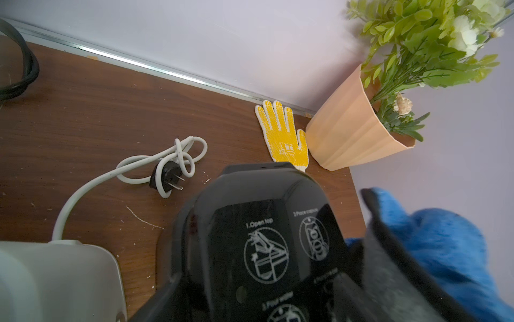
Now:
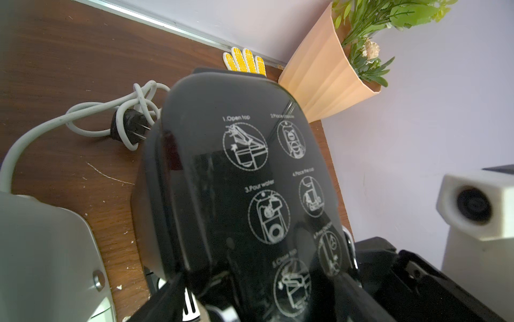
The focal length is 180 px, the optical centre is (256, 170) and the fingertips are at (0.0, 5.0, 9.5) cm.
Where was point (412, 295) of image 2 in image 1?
out of view
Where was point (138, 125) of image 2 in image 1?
[173, 175]
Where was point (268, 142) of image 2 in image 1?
[290, 246]
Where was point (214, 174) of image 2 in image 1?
[233, 289]
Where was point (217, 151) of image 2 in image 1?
[237, 264]
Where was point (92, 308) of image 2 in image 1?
out of view
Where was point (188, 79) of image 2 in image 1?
[217, 181]
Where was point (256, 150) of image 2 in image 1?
[276, 258]
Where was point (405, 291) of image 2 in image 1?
out of view
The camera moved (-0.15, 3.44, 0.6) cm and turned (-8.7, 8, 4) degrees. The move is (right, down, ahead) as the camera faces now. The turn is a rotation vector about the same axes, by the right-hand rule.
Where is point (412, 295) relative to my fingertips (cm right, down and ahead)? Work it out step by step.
In image 1: out of view, so can't triangulate
Depth by eye ≈ 13.6 cm
Right of the camera ≈ 11.8 cm
Down from the camera ≈ 8.8 cm
Offset = (right, down, depth) − fingertips = (11.8, 8.8, 13.6) − (0.0, 5.0, 9.5) = (11.8, 3.8, 4.1) cm
Would closing now pinch that exact spot? no
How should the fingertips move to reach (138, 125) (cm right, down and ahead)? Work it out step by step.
In image 1: (173, 175)
Lens distortion: small, but non-square pixels can throw off triangulation
Depth by eye ≈ 24.2 cm
Right of the camera ≈ -16.0 cm
Down from the camera ≈ -5.7 cm
Offset = (right, down, depth) − fingertips = (-16.0, -5.7, 24.2) − (0.0, 5.0, 9.5) = (-16.0, -10.7, 14.7) cm
Would closing now pinch that exact spot? no
